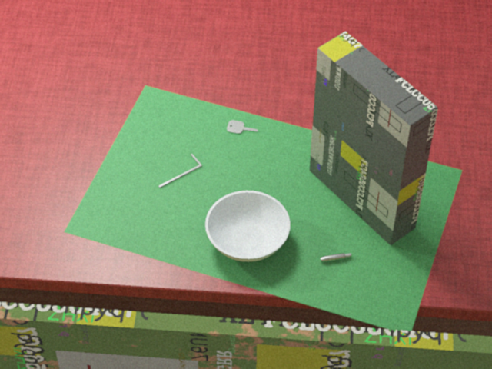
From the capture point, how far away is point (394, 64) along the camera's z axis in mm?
2168

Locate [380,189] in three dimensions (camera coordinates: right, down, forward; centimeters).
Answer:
(20.4, 0.8, 185.7)

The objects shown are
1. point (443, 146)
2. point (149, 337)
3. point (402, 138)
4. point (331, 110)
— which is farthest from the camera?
point (443, 146)

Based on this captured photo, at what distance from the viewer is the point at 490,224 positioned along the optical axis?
1949mm

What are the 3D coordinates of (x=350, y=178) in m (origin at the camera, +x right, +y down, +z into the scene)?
(0.163, -0.009, 1.916)

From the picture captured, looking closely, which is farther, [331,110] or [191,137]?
[191,137]

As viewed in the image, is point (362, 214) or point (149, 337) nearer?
point (149, 337)

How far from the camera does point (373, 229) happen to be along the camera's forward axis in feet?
6.358

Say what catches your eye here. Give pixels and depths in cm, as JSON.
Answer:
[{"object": "bowl", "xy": [247, 225], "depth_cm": 194.1}, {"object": "key", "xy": [237, 127], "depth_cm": 207.0}]

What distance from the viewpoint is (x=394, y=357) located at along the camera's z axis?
1.277 metres

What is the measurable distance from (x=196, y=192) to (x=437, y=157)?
1.333 ft

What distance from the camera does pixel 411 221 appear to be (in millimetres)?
1914

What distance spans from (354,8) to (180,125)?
0.426 metres

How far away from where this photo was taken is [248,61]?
217.2 cm

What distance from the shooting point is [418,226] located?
1.946 m

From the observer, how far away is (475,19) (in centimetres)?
224.0

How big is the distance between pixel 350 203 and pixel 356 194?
0.036m

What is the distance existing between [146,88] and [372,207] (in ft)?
1.572
